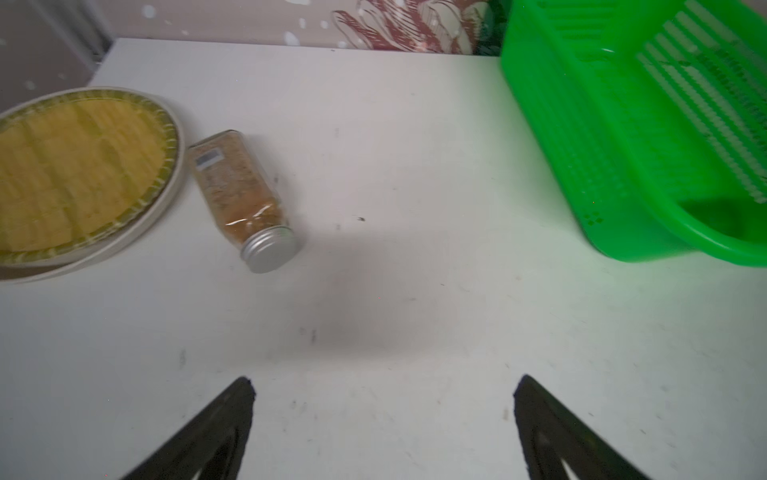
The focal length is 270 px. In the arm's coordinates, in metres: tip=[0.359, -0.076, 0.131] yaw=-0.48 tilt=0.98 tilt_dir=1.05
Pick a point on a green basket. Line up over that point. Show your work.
Green basket: pixel (602, 145)
Spot straight below the gripper: (371, 391)
Gap right in the picture ≈ 0.186 m
Gap up in the picture ≈ 0.167 m
Picture right, in the arm's axes = (cos(yaw), sin(yaw)) = (cos(-0.48), sin(-0.48)) = (0.887, -0.462)
Picture up, in the arm's axes = (-sin(yaw), cos(yaw)) = (0.462, 0.887)
Move = gap right × picture right + gap up × picture up = 0.186 × (0.887, -0.462) + 0.167 × (0.462, 0.887) = (0.242, 0.062) m
New position = tip + move = (0.359, -0.076) + (0.242, 0.062) = (0.601, -0.014) m
Distance to move = √(0.242² + 0.062²) = 0.250 m
Lined up before moving (within 0.02 m)? 0.250 ≥ 0.02, so no
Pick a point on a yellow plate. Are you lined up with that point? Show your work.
Yellow plate: pixel (74, 175)
Spot straight below the gripper: (371, 391)
Gap right in the picture ≈ -0.281 m
Gap up in the picture ≈ 0.166 m
Picture right, in the arm's axes = (cos(yaw), sin(yaw)) = (cos(-0.48), sin(-0.48)) = (0.887, -0.462)
Picture up, in the arm's axes = (-sin(yaw), cos(yaw)) = (0.462, 0.887)
Move = gap right × picture right + gap up × picture up = -0.281 × (0.887, -0.462) + 0.166 × (0.462, 0.887) = (-0.173, 0.277) m
New position = tip + move = (0.359, -0.076) + (-0.173, 0.277) = (0.186, 0.201) m
Distance to move = √((-0.173)² + 0.277²) = 0.327 m
Lined up (within 0.02 m)? 0.327 ≥ 0.02, so no
